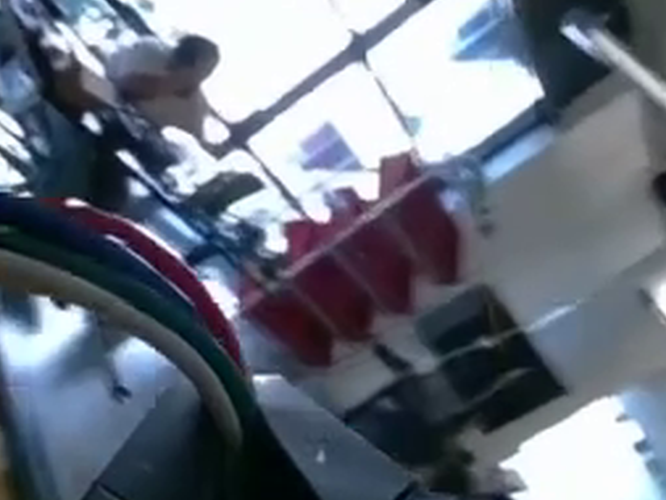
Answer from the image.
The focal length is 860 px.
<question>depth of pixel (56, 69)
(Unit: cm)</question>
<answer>About 236.2 cm</answer>
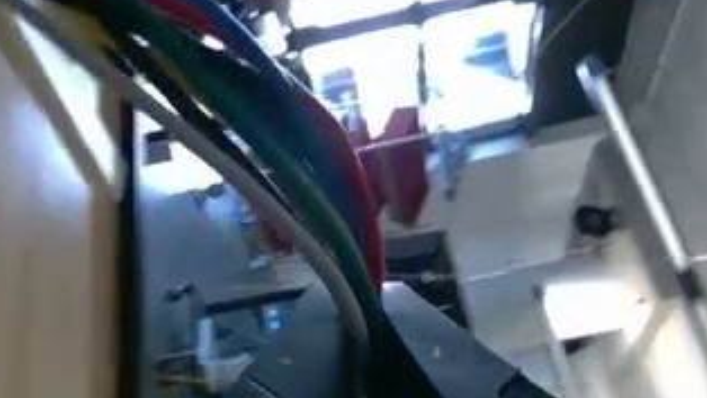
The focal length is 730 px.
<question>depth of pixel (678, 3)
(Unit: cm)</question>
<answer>About 420.2 cm</answer>
